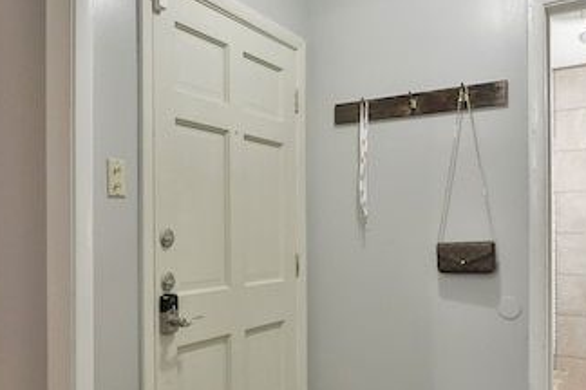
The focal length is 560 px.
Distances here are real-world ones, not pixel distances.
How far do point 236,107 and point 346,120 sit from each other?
1.98 feet

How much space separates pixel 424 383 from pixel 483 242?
2.10 feet

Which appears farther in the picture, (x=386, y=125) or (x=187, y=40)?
(x=386, y=125)

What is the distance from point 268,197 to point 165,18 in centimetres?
85

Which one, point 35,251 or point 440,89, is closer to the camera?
point 35,251

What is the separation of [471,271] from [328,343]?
73cm

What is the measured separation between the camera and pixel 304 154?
8.76 ft

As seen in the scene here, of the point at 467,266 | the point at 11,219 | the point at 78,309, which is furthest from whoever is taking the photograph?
the point at 467,266

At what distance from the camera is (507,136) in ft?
7.51

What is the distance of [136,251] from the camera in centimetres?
174

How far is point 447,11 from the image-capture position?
2.43 m

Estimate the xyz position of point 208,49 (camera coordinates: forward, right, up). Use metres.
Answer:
(2.12, -0.32, 0.54)

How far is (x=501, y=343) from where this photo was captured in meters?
2.23

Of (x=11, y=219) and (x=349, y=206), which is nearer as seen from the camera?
(x=11, y=219)

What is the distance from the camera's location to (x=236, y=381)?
2150 mm

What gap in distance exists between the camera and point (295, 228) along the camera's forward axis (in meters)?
2.59

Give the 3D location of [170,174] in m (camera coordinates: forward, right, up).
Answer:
(1.90, -0.42, 0.07)

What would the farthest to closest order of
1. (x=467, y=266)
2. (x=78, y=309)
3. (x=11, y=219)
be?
(x=467, y=266)
(x=11, y=219)
(x=78, y=309)

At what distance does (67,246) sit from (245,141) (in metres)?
0.94

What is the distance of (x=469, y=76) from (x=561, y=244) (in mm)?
2566

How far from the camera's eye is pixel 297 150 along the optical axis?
2.61 meters

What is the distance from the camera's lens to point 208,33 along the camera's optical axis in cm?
211

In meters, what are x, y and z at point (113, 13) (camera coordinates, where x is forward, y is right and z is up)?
(1.71, -0.56, 0.56)
